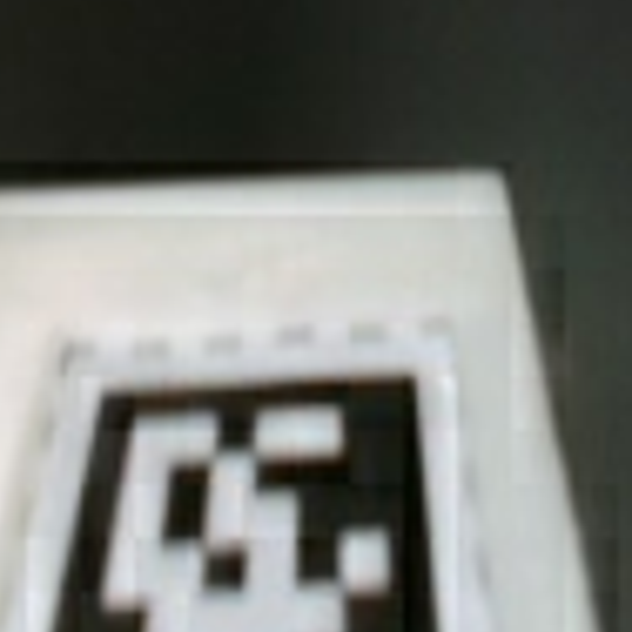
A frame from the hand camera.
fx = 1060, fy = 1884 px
camera range to the point at (x=16, y=43) (inches): 5.3
est. distance the point at (x=16, y=43) to the point at (x=386, y=16) (inches): 1.8
the point at (x=366, y=110) depth estimate (inches): 5.4
the point at (x=57, y=137) depth value (inches): 5.4
